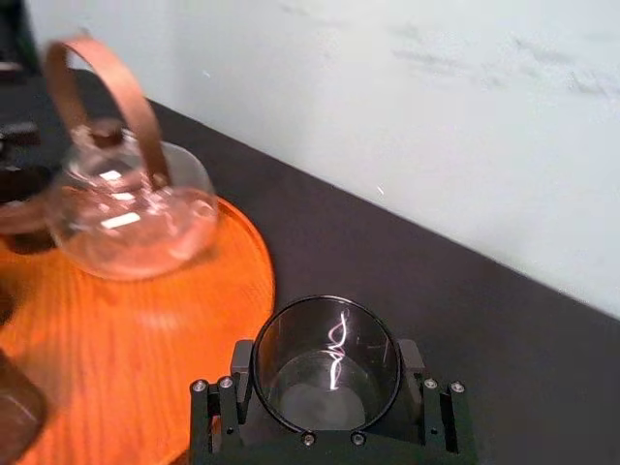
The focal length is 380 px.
How far from the camera would you say the spot at pixel (x=507, y=369) is? In meters, please. Leave out the unit. 0.287
The spot at pixel (x=349, y=354) to the spot at pixel (x=565, y=214), how far? In meters, please. Leave out the unit. 0.232
The spot at pixel (x=28, y=197) to the spot at pixel (x=180, y=375), how far? In meters, please. Leave out the unit. 0.254
From this vantage point, how far off is the spot at pixel (x=565, y=214)? In meters, please. Leave out the unit. 0.310
What's the 3D distance the spot at pixel (x=414, y=188) to the spot at pixel (x=248, y=38)? In meters, please. Leave out the unit. 0.253
What distance separates the spot at pixel (x=248, y=38) from the camera? In meters, please. Leave out the unit. 0.430
The spot at pixel (x=414, y=188) or the spot at pixel (x=180, y=375), farther from camera? spot at pixel (x=414, y=188)
does the camera sit more than 0.08 metres from the spot at pixel (x=349, y=354)
(Y/N) Y
